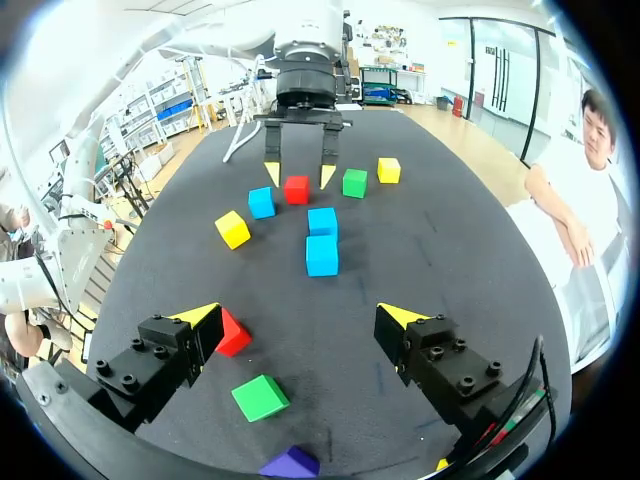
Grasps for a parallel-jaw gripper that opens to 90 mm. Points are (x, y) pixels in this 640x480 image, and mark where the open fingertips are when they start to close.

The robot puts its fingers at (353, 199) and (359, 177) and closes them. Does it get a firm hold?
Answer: Yes

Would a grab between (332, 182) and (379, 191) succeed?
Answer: Yes

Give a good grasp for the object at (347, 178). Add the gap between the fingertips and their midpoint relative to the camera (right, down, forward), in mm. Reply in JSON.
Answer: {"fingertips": [[337, 184], [372, 190]], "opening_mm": 53, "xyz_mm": [72, -66, 300]}

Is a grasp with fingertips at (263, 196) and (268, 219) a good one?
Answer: Yes

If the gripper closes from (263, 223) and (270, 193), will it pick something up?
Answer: Yes

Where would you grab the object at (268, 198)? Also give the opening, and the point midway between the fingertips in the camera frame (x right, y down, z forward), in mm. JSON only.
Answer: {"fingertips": [[246, 211], [282, 204]], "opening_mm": 52, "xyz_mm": [-58, -35, 291]}

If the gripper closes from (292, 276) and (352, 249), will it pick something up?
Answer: Yes

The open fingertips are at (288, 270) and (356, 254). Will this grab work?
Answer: Yes

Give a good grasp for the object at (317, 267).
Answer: [[298, 262], [346, 259]]

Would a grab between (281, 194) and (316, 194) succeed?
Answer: Yes

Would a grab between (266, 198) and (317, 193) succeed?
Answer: No

